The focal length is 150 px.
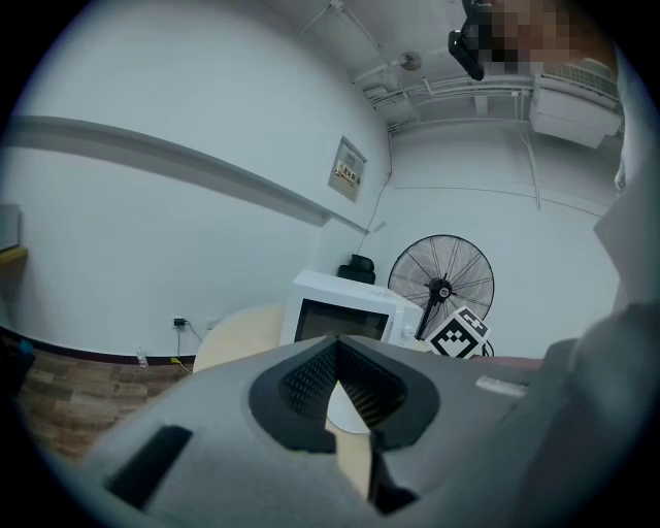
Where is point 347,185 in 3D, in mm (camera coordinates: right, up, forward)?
(152, 774, 1468)

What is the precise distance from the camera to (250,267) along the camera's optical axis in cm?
112.5

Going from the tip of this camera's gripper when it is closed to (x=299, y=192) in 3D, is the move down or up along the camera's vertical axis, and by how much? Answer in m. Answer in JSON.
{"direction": "up", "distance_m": 0.582}

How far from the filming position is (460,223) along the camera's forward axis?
4.283 feet

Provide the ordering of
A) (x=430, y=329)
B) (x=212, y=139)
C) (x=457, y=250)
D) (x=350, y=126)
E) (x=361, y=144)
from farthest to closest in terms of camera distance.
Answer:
(x=361, y=144)
(x=350, y=126)
(x=430, y=329)
(x=457, y=250)
(x=212, y=139)

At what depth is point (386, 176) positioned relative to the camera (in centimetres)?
187.5

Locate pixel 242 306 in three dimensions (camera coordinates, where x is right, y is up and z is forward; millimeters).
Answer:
(-718, -363, 1133)

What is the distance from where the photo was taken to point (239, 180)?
933 millimetres

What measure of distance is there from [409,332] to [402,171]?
2.02 metres

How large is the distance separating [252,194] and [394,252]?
60.48 inches

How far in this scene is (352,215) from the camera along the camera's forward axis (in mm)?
1579

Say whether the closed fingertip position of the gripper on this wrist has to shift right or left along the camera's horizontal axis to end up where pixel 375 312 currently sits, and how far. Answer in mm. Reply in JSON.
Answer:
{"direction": "right", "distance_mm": 126}

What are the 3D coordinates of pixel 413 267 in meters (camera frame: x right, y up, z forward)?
(0.588, -0.041, 1.055)

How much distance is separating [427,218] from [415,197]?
30.5 cm

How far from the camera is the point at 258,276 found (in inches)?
46.69

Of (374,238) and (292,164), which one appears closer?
(292,164)

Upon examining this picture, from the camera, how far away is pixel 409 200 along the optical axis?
1.67 meters

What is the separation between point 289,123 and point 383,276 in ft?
5.71

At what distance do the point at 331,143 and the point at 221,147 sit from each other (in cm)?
91.0

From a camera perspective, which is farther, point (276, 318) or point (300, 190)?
point (300, 190)

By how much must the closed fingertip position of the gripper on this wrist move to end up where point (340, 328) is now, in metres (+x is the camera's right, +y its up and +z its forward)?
(0.019, -0.151, 0.344)

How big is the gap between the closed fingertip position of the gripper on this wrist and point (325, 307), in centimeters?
34.1

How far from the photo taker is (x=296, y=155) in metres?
1.01

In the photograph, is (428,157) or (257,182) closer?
(257,182)

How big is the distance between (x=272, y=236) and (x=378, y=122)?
196.5 centimetres

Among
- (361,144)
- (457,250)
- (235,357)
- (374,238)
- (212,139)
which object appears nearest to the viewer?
(235,357)

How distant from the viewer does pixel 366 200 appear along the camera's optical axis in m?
1.70
